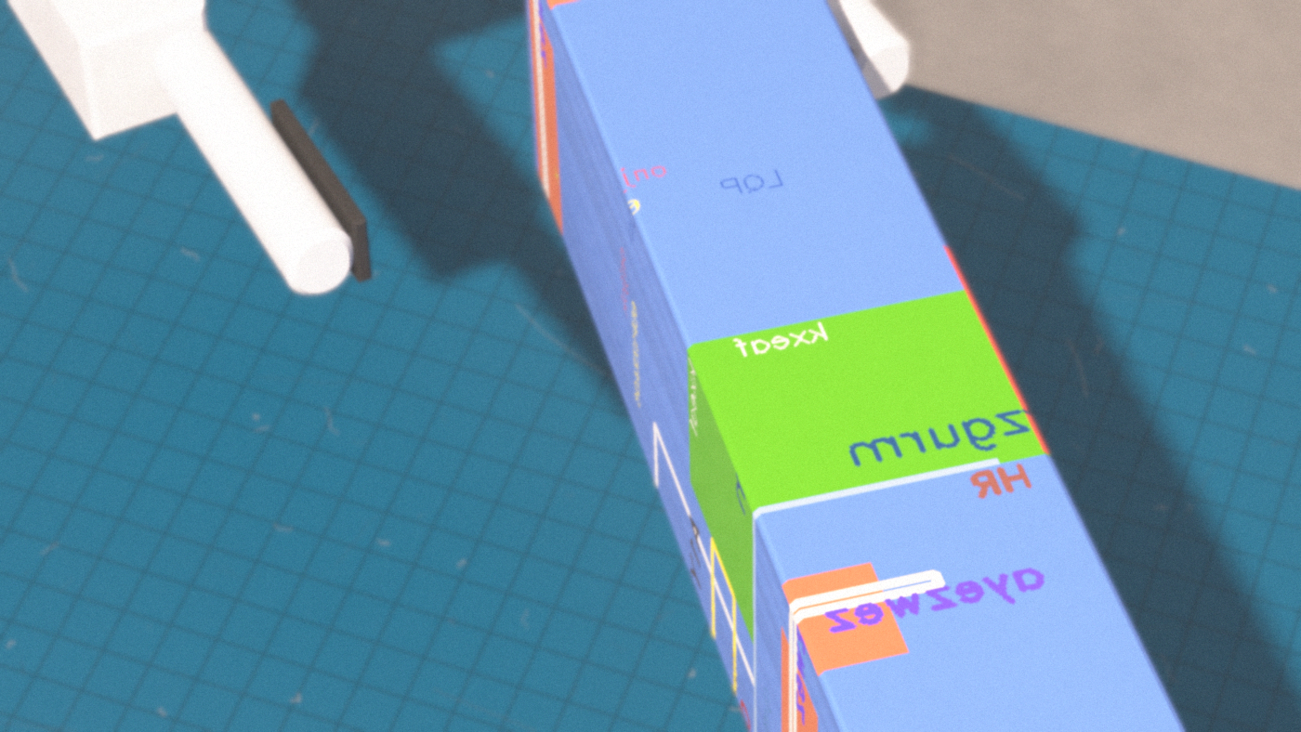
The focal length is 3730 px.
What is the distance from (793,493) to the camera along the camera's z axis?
1.568ft

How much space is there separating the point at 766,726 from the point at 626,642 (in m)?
0.264

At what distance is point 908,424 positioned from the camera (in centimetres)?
48.7

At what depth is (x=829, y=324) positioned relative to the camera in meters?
0.501

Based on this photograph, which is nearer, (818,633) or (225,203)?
(818,633)

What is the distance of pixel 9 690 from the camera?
2.463 ft

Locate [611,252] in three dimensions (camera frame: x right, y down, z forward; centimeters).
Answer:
(-0.6, -1.7, 54.2)

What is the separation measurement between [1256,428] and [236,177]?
309 millimetres

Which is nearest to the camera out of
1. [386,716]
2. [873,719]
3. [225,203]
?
[873,719]

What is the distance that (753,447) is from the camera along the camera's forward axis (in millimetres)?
484

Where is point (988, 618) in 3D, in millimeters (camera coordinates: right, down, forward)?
(42, 31, 462)

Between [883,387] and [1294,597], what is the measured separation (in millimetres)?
299

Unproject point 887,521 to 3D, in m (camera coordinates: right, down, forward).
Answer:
(0.030, 0.020, 0.474)

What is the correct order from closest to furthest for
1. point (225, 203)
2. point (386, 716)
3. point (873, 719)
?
point (873, 719) < point (386, 716) < point (225, 203)

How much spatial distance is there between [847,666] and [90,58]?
181mm

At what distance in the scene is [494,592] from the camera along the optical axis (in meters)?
0.767

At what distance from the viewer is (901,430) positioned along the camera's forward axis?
48.6 centimetres

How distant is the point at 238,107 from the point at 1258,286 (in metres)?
0.323

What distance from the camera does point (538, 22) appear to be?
0.566 metres

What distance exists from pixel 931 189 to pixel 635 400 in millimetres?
299

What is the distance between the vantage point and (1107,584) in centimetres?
46.5

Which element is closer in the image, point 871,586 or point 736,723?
point 871,586
